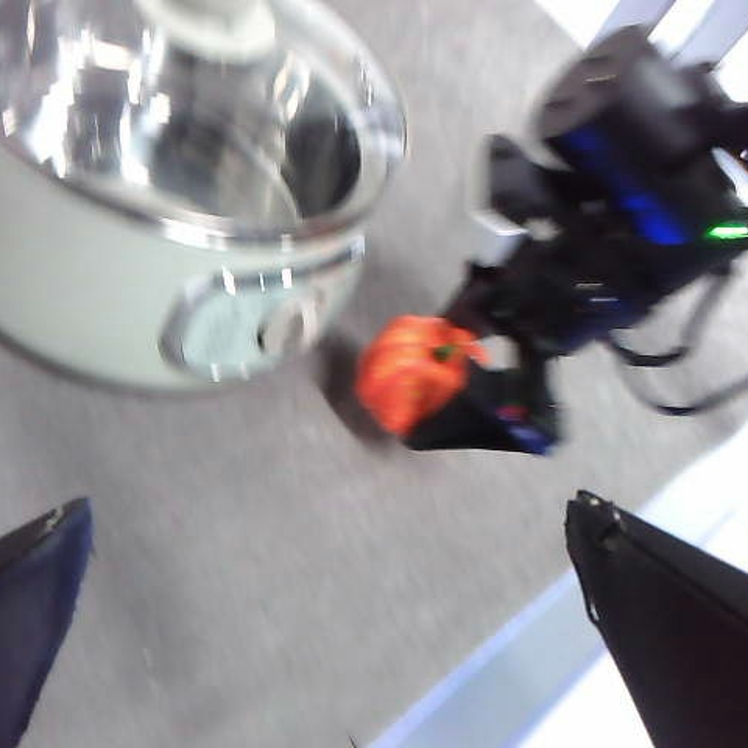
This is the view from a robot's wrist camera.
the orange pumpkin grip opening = 7.0 centimetres
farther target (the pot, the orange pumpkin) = the pot
